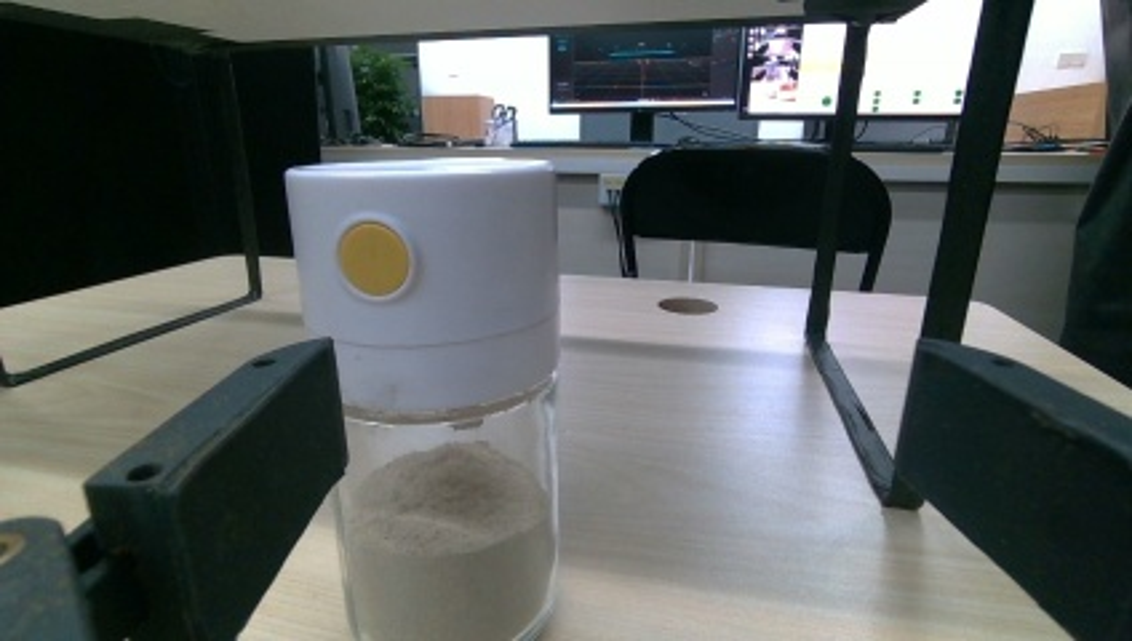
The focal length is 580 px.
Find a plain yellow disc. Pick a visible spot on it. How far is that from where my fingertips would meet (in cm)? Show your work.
Where the fingertips would meet: at (610, 363), depth ≈ 11.2 cm
Plain yellow disc: at (375, 260), depth ≈ 11.8 cm
Ahead = object depth − fingertip depth = 11.8 − 11.2 = 0.6 cm
Right of the fingertips ≈ -4.7 cm
Down from the fingertips ≈ -2.1 cm
Distance = √(ahead² + right² + down²) = √(0.6² + (-4.7)² + (-2.1)²) = 5.2 cm
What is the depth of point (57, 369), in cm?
37.2
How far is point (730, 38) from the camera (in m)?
1.753
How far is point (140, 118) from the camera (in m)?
1.376
